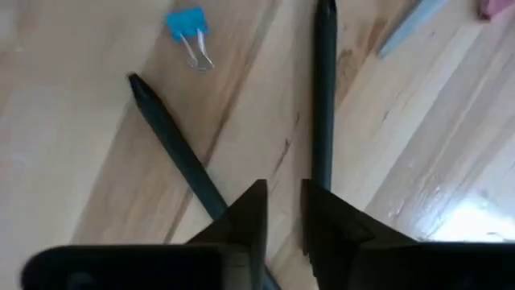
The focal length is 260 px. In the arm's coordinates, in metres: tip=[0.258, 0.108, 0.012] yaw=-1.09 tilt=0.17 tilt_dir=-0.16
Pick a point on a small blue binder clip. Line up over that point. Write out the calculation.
Small blue binder clip: pixel (189, 29)
Spot straight below the gripper: (278, 171)
Gap right in the image ≈ -0.040 m
Gap up in the image ≈ 0.065 m
Image right, in the arm's axes = (cos(yaw), sin(yaw)) = (cos(-1.09), sin(-1.09)) = (0.462, -0.887)
Image up, in the arm's axes = (-sin(yaw), cos(yaw)) = (0.887, 0.462)
Move = gap right × image right + gap up × image up = -0.040 × (0.462, -0.887) + 0.065 × (0.887, 0.462) = (0.039, 0.066) m
Target = tip + move = (0.258, 0.108) + (0.039, 0.066) = (0.297, 0.174) m
Length of the move = √(0.039² + 0.066²) = 0.077 m
Lined up to begin with (within 0.02 m)? 0.077 ≥ 0.02, so no
